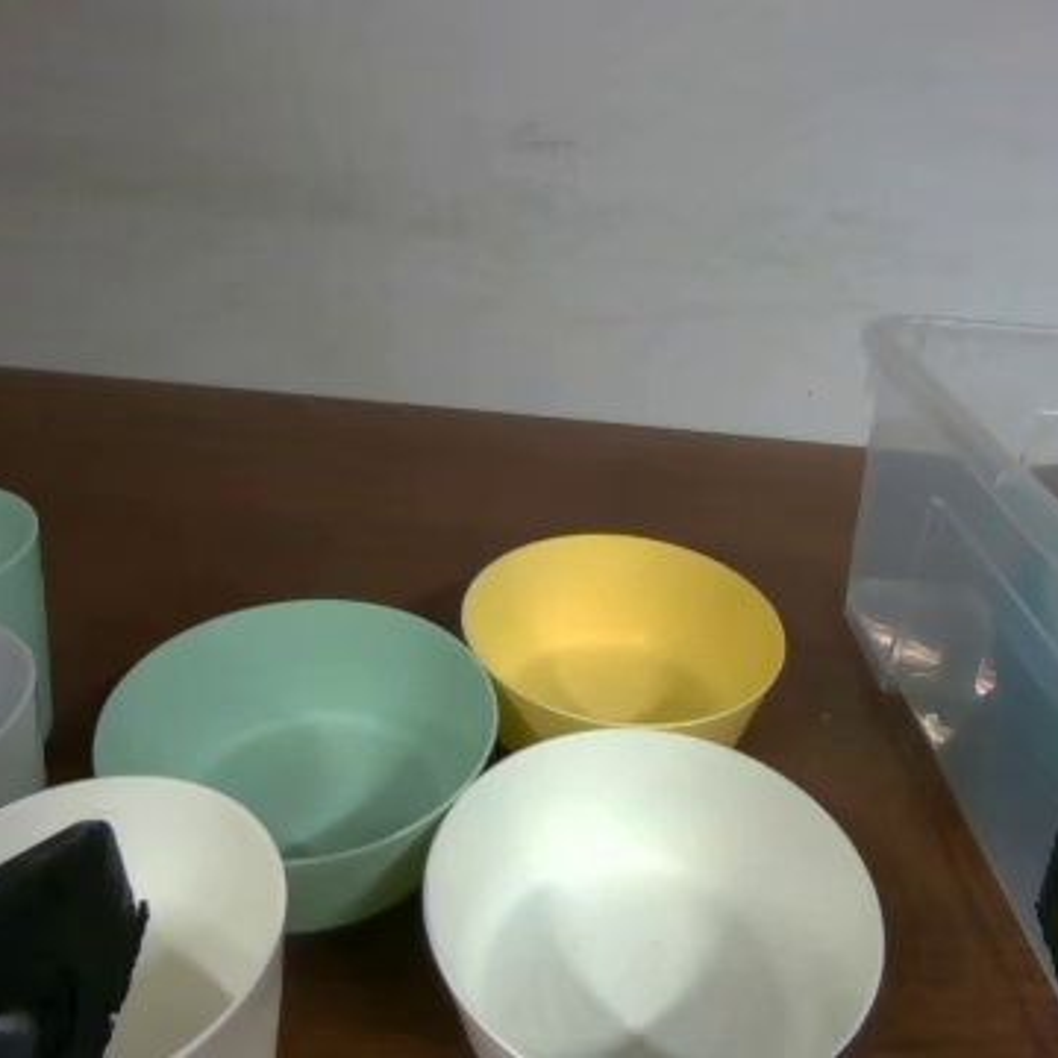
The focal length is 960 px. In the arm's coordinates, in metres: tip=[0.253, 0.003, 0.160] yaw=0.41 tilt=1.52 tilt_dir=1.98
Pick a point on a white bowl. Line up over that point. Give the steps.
White bowl: pixel (650, 883)
Going straight down, the gripper lands: below the image
Offset right in the image ≈ 0.032 m
Offset up in the image ≈ 0.139 m
Image right, in the arm's axes = (cos(yaw), sin(yaw)) = (cos(0.41), sin(0.41)) = (0.917, 0.399)
Image up, in the arm's axes = (-sin(yaw), cos(yaw)) = (-0.399, 0.917)
Move = offset right * image right + offset up * image up = 0.032 * (0.917, 0.399) + 0.139 * (-0.399, 0.917) = (-0.026, 0.140) m
New position = tip + move = (0.253, 0.003) + (-0.026, 0.140) = (0.227, 0.143) m
Length of the move = sqrt((-0.026)^2 + 0.140^2) = 0.142 m
Already lined up (within 0.02 m)? 0.142 >= 0.02, so no
